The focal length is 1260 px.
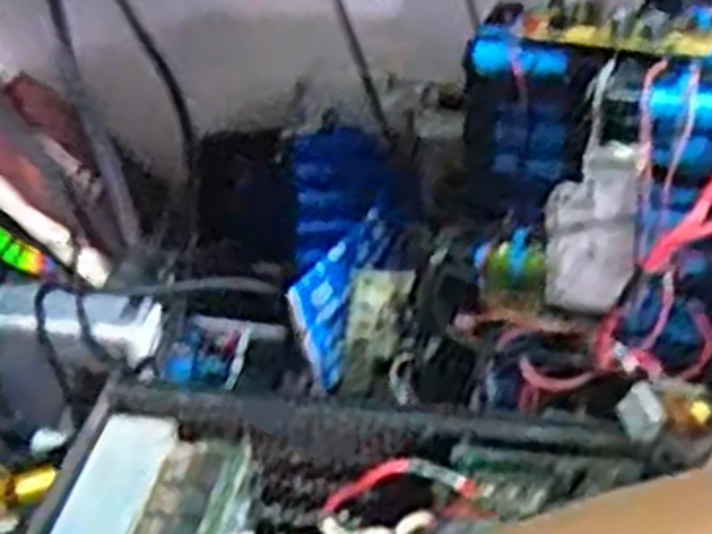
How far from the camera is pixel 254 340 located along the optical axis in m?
0.82

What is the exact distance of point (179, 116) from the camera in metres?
0.83

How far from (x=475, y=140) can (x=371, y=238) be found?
11.4cm

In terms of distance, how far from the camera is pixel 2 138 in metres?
0.79

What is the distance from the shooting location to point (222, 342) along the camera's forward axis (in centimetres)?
78.2

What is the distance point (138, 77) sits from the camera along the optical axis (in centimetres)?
82.6

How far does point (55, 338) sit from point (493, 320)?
255 mm

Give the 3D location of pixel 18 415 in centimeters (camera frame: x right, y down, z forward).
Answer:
(-21.6, 9.5, 79.3)

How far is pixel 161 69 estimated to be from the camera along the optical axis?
0.83 metres

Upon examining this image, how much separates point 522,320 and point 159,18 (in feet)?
1.10

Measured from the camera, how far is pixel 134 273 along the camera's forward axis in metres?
0.81

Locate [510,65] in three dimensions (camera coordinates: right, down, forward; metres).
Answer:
(0.075, -0.101, 0.637)

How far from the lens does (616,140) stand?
1.965ft

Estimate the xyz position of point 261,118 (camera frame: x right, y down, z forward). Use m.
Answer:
(-0.065, -0.100, 0.848)

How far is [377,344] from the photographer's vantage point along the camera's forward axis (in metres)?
0.71
